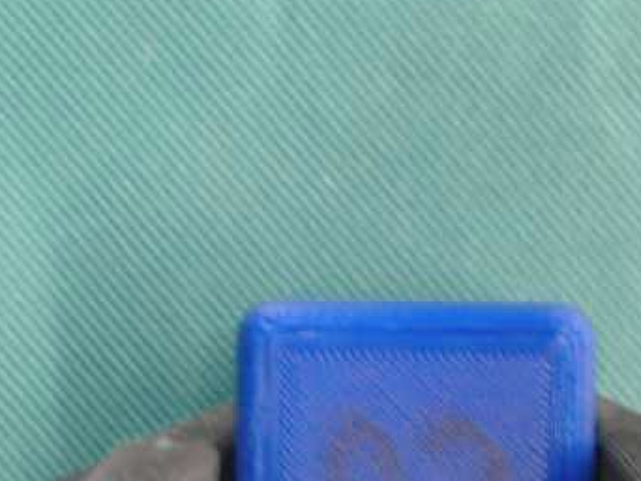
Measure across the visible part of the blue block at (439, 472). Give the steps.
Real size ≈ 4.1 cm
Endpoints: (237, 471), (591, 474)
Size in the image = √((591 − 237)² + (474 − 471)²) = 354 px
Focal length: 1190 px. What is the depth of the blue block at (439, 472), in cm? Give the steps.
Depth = focal length × real size ÷ size in the image = 1190 × 4.1 ÷ 354 = 13.8 cm
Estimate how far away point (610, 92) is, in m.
0.18
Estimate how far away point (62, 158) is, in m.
0.18
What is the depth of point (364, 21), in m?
0.18
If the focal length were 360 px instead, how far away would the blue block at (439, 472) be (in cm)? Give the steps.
Depth = focal length × real size ÷ size in the image = 360 × 4.1 ÷ 354 = 4.2 cm
